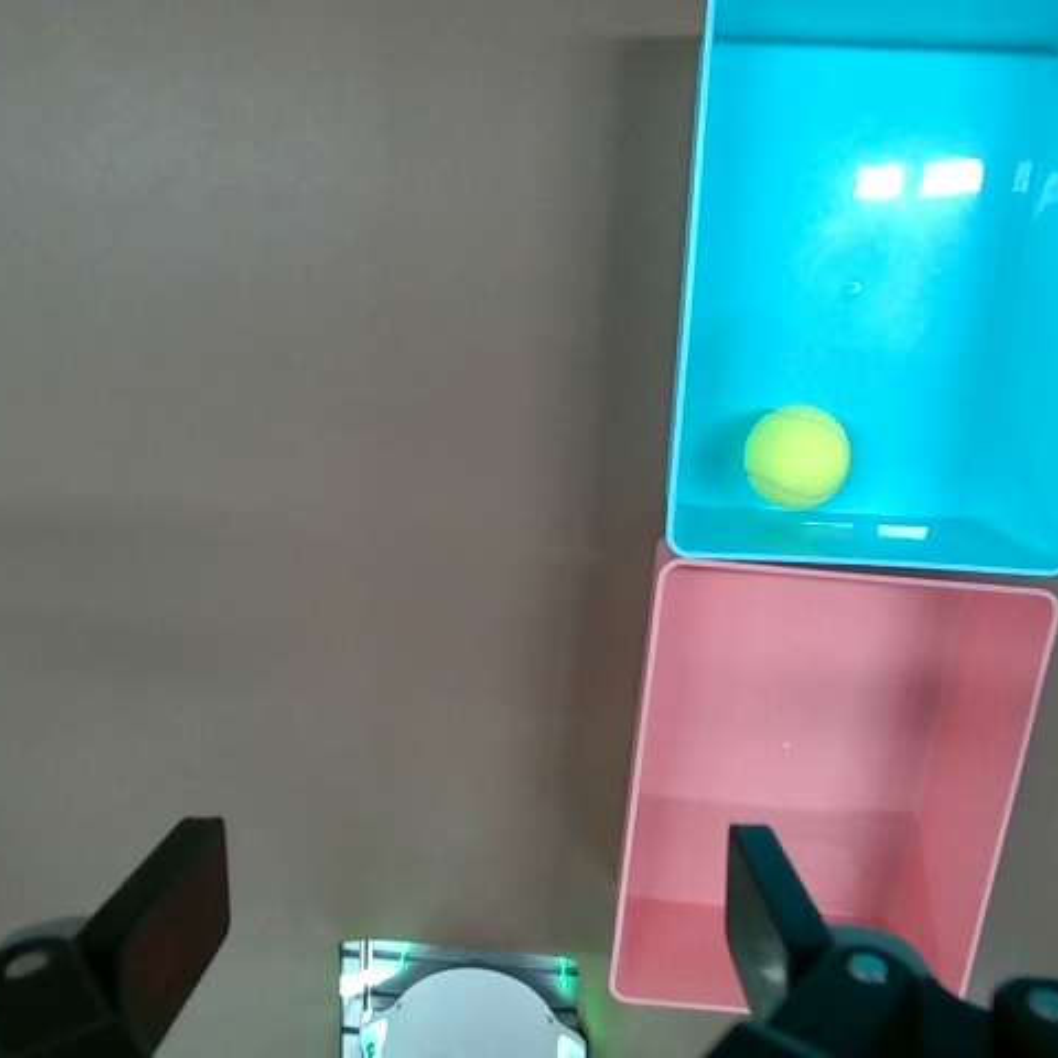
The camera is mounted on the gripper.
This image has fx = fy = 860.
Query: Is a left pan the correct fix for the fuzzy yellow-green tennis ball at 796,446 being off-centre?
Result: no
Query: If an object at the centre and the fuzzy yellow-green tennis ball at 796,446 were listed from right to left, would the fuzzy yellow-green tennis ball at 796,446 be listed before or after the centre object?
Result: before
